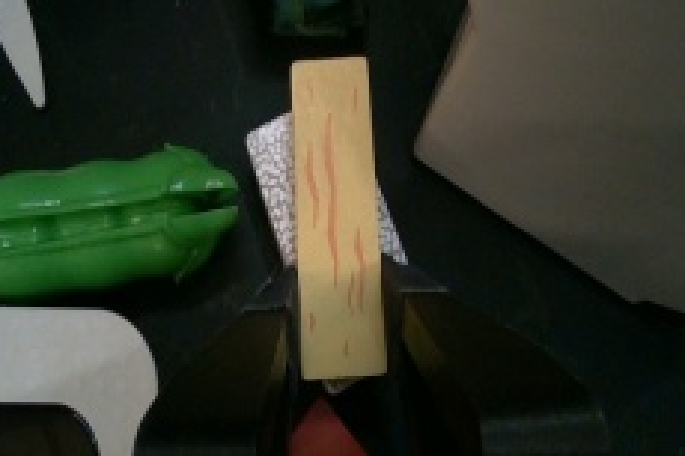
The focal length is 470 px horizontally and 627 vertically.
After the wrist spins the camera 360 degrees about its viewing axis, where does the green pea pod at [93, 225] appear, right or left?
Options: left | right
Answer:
left
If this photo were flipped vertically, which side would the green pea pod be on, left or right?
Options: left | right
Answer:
left
